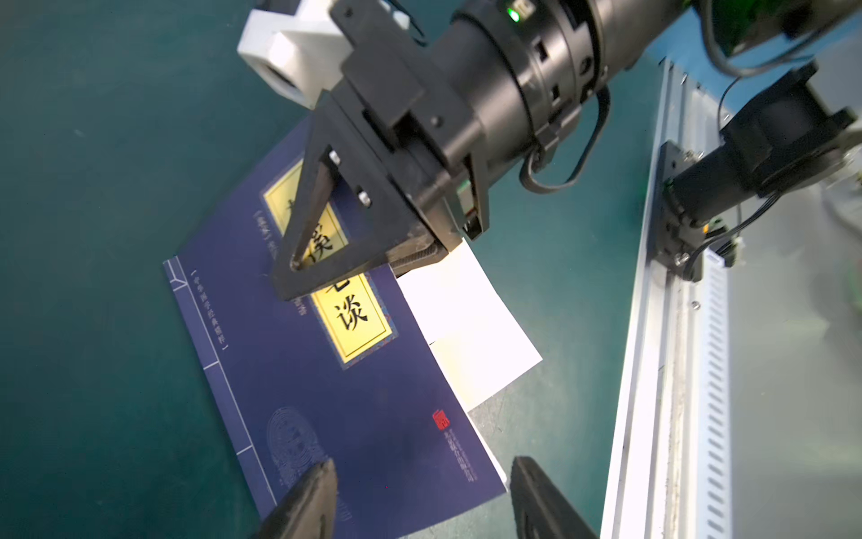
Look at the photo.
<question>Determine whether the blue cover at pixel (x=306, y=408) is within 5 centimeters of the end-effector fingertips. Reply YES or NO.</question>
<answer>NO</answer>
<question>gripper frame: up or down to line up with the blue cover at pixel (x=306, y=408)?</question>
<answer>down</answer>
